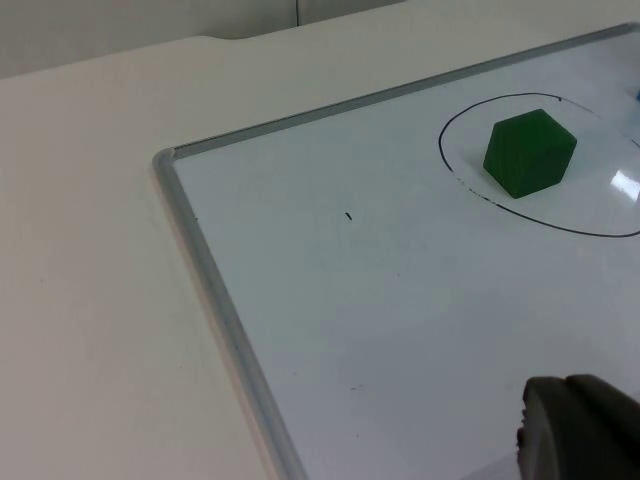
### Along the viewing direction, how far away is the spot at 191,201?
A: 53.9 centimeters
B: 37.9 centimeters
A

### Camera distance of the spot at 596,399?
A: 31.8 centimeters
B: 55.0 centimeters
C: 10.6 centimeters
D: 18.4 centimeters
C

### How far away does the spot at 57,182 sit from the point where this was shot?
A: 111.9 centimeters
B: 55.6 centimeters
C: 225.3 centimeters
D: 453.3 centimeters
B

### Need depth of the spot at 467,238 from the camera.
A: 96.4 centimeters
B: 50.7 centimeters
B

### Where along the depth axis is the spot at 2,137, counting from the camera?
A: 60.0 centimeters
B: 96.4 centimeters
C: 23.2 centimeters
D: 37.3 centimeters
A

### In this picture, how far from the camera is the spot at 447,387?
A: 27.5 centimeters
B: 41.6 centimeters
B

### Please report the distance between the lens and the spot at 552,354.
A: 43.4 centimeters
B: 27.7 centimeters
A

